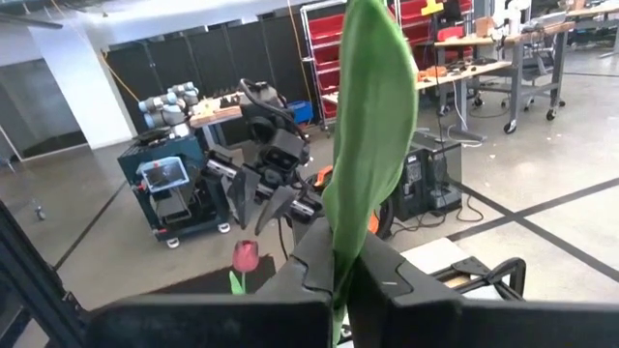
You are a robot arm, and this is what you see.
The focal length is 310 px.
So how far away from us is the spot at pixel (427, 63) in this picture? Tell me briefly.
Answer:
It's 4.19m away.
Camera distance of the spot at pixel (162, 202)? Tell me briefly.
Answer:
About 2.58m.
Report the depth value at the spot at pixel (452, 99). Tell me briefly.
Answer:
I'd estimate 3.84m.
How far is the spot at pixel (18, 72) from where the picture was taken? Tell me briefly.
Answer:
Roughly 4.37m.
Where along the depth axis is the spot at pixel (105, 186), counting from the camera? Tell me briefly.
Answer:
About 4.36m.
Please report the distance between the lens and the spot at pixel (8, 149). Tell me briefly.
Answer:
4.62m, roughly.
Find out if the spot at pixel (229, 81) is farther than 8m from the camera
Yes or no?
Answer:
no
